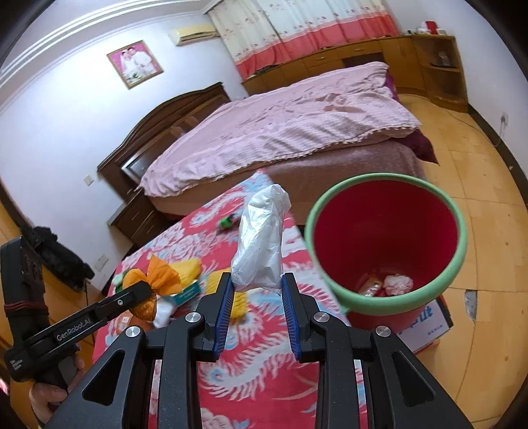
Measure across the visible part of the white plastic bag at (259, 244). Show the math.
True span ≈ 6.6 cm
Edge pixels: (254, 288), (266, 187)
Span in the image = sqrt((266 - 254)^2 + (288 - 187)^2) = 102 px
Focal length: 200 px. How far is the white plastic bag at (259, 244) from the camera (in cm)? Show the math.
Depth = focal length * true span / span in the image = 200 * 6.6 / 102 = 12.9 cm
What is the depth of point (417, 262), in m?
0.338
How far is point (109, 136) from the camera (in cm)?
153.1
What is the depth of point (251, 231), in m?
0.129
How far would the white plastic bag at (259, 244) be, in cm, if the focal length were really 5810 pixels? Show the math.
Depth = focal length * true span / span in the image = 5810 * 6.6 / 102 = 375.9 cm
